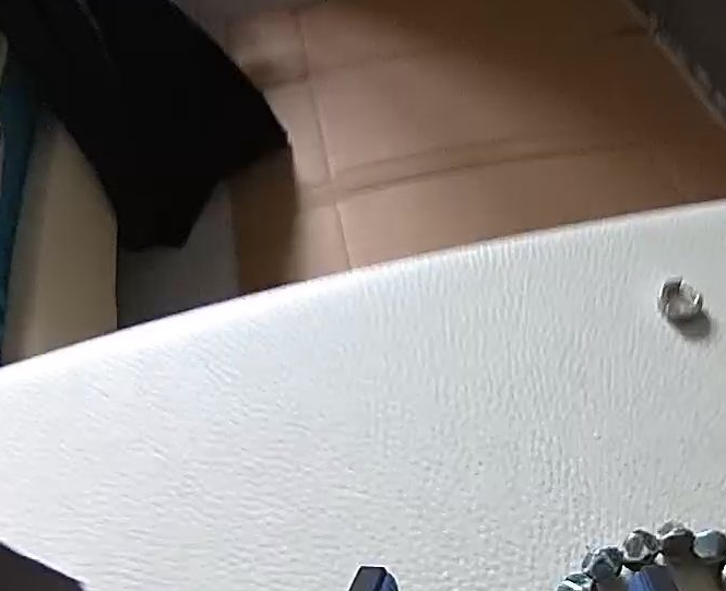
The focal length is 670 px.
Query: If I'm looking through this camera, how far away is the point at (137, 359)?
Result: 192 mm.
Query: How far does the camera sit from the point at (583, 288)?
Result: 188 mm.
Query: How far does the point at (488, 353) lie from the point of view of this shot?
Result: 179 mm.
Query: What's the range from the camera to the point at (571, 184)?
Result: 801 mm.
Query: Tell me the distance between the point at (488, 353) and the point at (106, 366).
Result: 113 mm.
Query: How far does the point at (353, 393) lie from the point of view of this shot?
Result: 177 mm.
